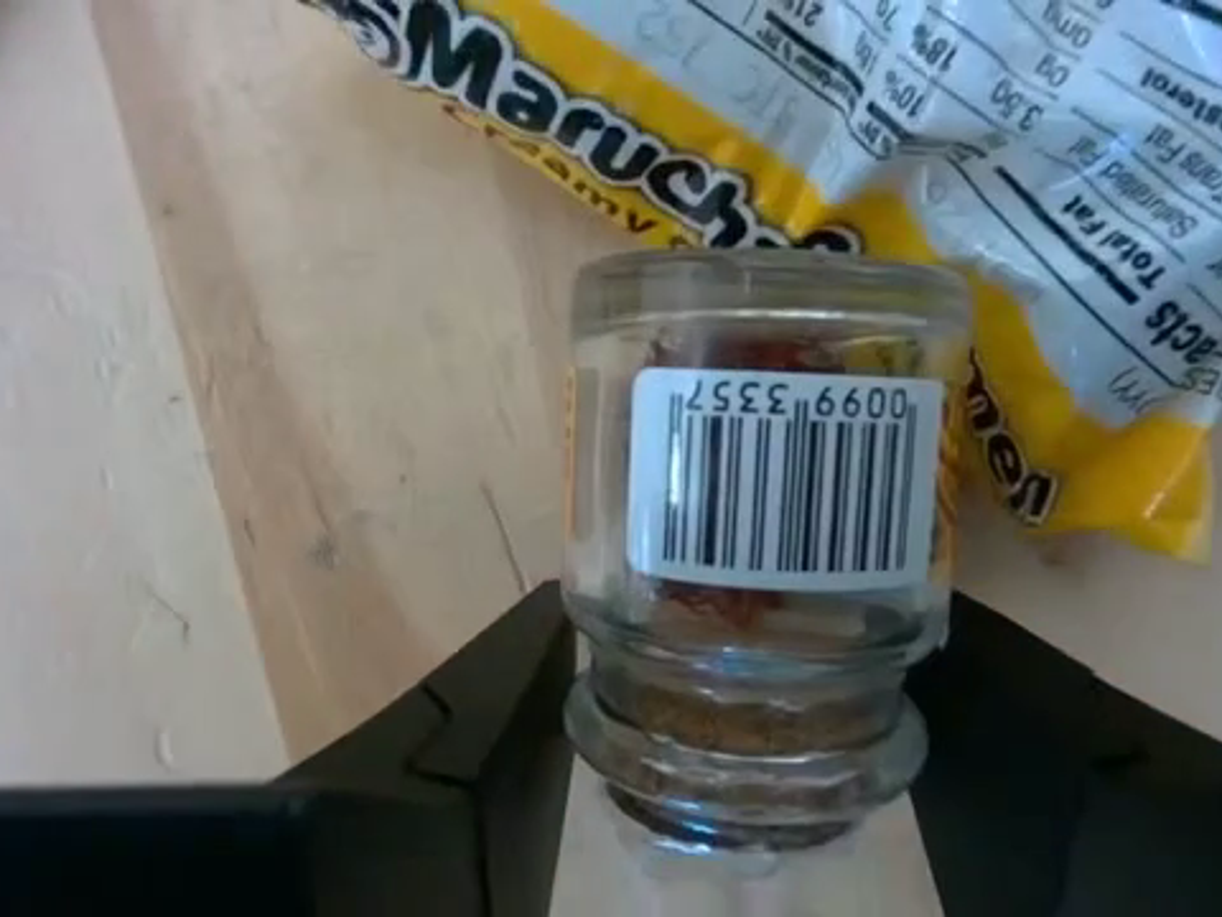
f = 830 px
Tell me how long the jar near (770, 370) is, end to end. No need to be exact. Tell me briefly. That's around 54 mm.
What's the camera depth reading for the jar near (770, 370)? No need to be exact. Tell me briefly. The jar near (770, 370) sits about 71 mm away.
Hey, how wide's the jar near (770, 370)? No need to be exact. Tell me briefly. About 38 mm, judging by the image.
